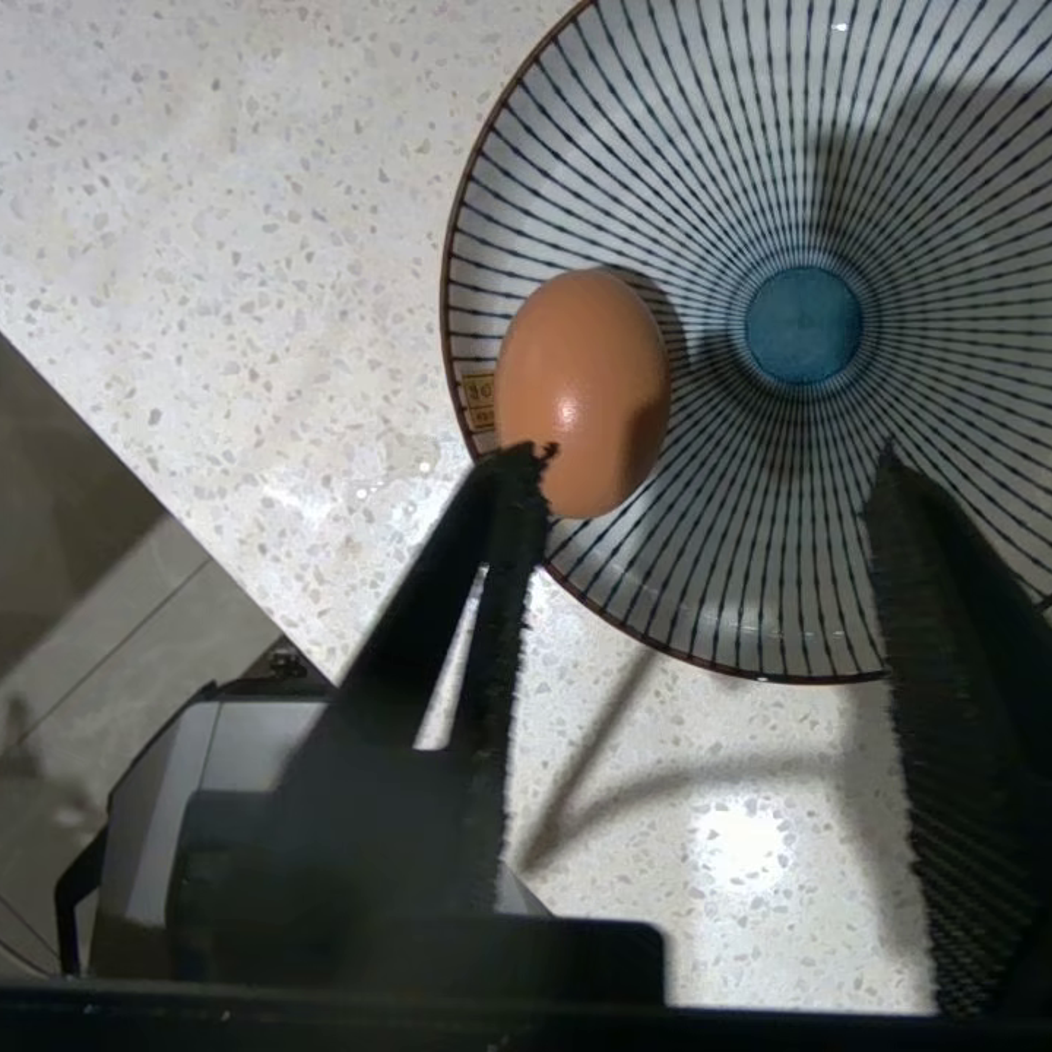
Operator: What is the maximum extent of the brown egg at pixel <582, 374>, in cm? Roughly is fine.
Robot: I make the brown egg at pixel <582, 374> about 6 centimetres.
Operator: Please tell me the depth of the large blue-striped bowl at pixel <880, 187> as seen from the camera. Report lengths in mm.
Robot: The depth is 239 millimetres.
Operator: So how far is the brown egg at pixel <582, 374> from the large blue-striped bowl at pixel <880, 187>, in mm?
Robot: Roughly 93 millimetres in a straight line.
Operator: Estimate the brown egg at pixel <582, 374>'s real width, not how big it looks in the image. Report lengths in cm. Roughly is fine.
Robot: It measures about 4 centimetres.
